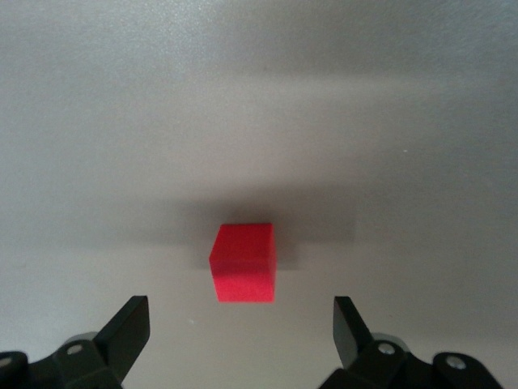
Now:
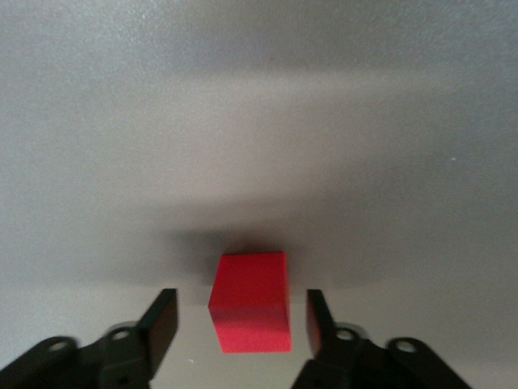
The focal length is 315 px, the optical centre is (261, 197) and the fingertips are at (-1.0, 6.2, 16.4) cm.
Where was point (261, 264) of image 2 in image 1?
[253, 230]
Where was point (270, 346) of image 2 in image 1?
[258, 297]
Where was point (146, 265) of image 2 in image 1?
[154, 229]
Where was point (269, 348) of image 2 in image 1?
[257, 299]
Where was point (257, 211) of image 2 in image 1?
[252, 188]
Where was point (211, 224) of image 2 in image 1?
[212, 198]
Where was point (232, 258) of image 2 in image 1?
[230, 227]
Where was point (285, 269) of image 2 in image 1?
[273, 236]
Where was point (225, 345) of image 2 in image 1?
[221, 294]
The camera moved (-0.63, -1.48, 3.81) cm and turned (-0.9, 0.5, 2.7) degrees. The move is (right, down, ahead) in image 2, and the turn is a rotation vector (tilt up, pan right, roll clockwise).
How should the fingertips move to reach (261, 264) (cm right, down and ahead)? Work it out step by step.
In image 1: (253, 230)
Lens distortion: small
Without the rotation = (253, 230) rotated by (0.9, -0.5, -2.7) degrees = (252, 225)
Shift in y = 225 - 264 = -39 px
Pixels from centre = 225 - 197 = 28 px
Depth = (focal length * move down - pixels from centre * move ahead) / shift = (315 * (-1.48) - 28 * 3.81) / (-39) = (-466.2 - 106.68) / (-39) = -572.88 / (-39) = 14.7 cm
Right of the camera = (x - centre x) * depth / focal length = (261 - 261) * 14.7 / 315 = 0.0 cm
Down from the camera = (y - centre y) * depth / focal length = (264 - 197) * 14.7 / 315 = 3.1 cm
From the fingertips = (right, down, depth) - fingertips = (0.0, 3.1, 14.7) - (-1.0, 6.2, 16.4) = (1.0, -3.1, -1.7) cm
If I closed now, would that point be between the fingertips? no
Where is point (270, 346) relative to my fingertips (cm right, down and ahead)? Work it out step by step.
In image 1: (258, 297)
Lens distortion: small
Without the rotation = (258, 297) rotated by (0.9, -0.5, -2.7) degrees = (260, 292)
Shift in y = 292 - 346 = -54 px
Pixels from centre = 292 - 197 = 95 px
Depth = (focal length * move down - pixels from centre * move ahead) / shift = (315 * (-1.48) - 95 * 3.81) / (-54) = (-466.2 - 361.95) / (-54) = -828.15 / (-54) = 15.3 cm
Right of the camera = (x - centre x) * depth / focal length = (270 - 261) * 15.3 / 315 = 0.4 cm
Down from the camera = (y - centre y) * depth / focal length = (346 - 197) * 15.3 / 315 = 7.2 cm
From the fingertips = (right, down, depth) - fingertips = (0.4, 7.2, 15.3) - (-1.0, 6.2, 16.4) = (1.4, 1.0, -1.1) cm
If I closed now, would that point be between the fingertips? yes
